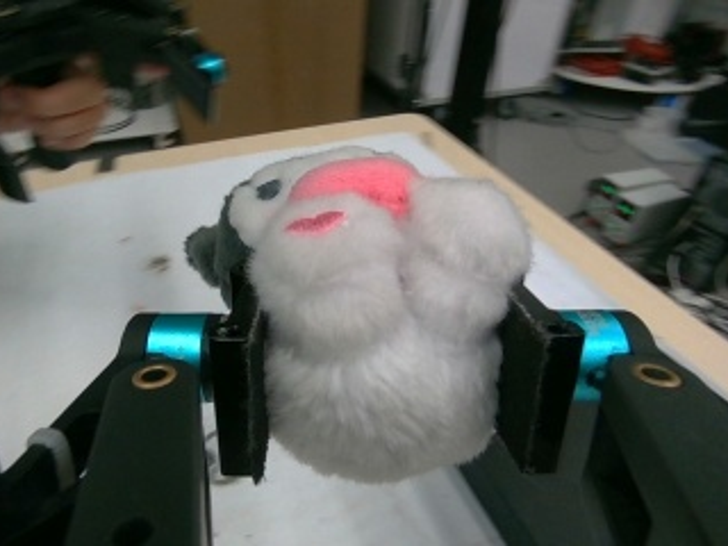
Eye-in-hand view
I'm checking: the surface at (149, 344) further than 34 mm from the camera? Yep.
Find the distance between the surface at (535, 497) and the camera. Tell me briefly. Estimated at 280 mm.
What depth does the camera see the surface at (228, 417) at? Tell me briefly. I'd say 76 mm.
